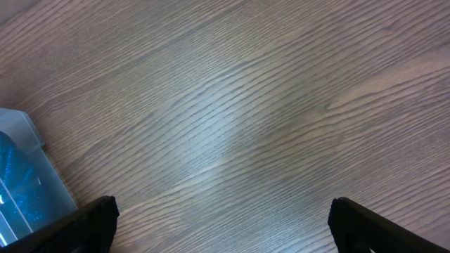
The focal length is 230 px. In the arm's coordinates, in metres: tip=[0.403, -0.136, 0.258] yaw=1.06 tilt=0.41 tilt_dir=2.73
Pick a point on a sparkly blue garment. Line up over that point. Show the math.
Sparkly blue garment: pixel (19, 178)
Going straight down, the gripper lands at: (230, 144)
Gap right in the picture ≈ -0.295 m
Gap up in the picture ≈ -0.046 m
Picture right, in the arm's axes = (cos(yaw), sin(yaw)) = (cos(1.06), sin(1.06)) = (0.489, 0.872)
Picture up, in the arm's axes = (-sin(yaw), cos(yaw)) = (-0.872, 0.489)
Move = gap right × picture right + gap up × picture up = -0.295 × (0.489, 0.872) + (-0.046) × (-0.872, 0.489) = (-0.104, -0.280) m
New position = tip + move = (0.403, -0.136) + (-0.104, -0.280) = (0.299, -0.416) m
Distance to move = √((-0.104)² + (-0.280)²) = 0.299 m
Lined up before the move (within 0.02 m)? 0.299 ≥ 0.02, so no
